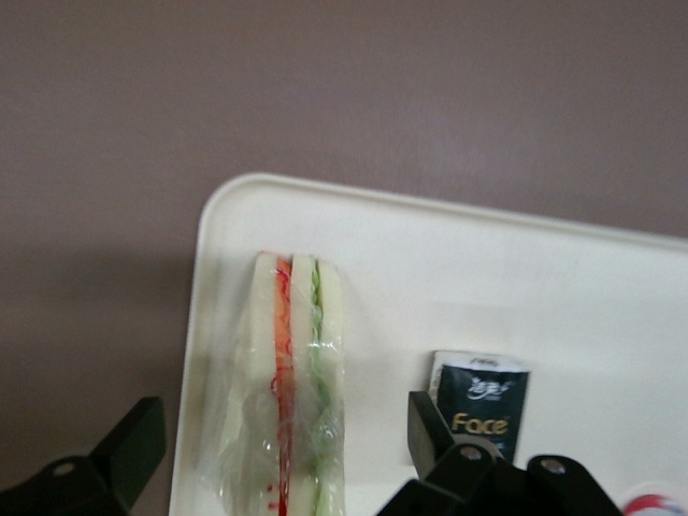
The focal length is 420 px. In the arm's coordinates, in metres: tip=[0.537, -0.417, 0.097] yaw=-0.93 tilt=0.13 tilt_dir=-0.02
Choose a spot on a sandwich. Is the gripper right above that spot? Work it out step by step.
Sandwich: at (292, 376)
Going straight down, the gripper lands at: (314, 361)
Offset right in the image ≈ -0.011 m
Offset up in the image ≈ -0.006 m
Image right, in the arm's axes = (cos(yaw), sin(yaw)) = (cos(-0.93), sin(-0.93)) = (0.598, -0.802)
Image up, in the arm's axes = (-sin(yaw), cos(yaw)) = (0.802, 0.598)
Move = offset right × image right + offset up × image up = -0.011 × (0.598, -0.802) + (-0.006) × (0.802, 0.598) = (-0.011, 0.005) m
Goal = tip + move = (0.537, -0.417) + (-0.011, 0.005) = (0.526, -0.412) m
Length of the move = √((-0.011)² + 0.005²) = 0.012 m
Lined up (within 0.02 m)? 0.012 < 0.02, so yes
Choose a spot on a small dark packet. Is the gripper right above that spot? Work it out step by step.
Small dark packet: at (483, 406)
Going straight down, the gripper lands at: (314, 361)
Offset right in the image ≈ 0.099 m
Offset up in the image ≈ -0.039 m
Image right, in the arm's axes = (cos(yaw), sin(yaw)) = (cos(-0.93), sin(-0.93)) = (0.598, -0.802)
Image up, in the arm's axes = (-sin(yaw), cos(yaw)) = (0.802, 0.598)
Move = offset right × image right + offset up × image up = 0.099 × (0.598, -0.802) + (-0.039) × (0.802, 0.598) = (0.028, -0.103) m
Goal = tip + move = (0.537, -0.417) + (0.028, -0.103) = (0.565, -0.520) m
Length of the move = √(0.028² + (-0.103)²) = 0.107 m
Lined up (within 0.02 m)? 0.107 ≥ 0.02, so no
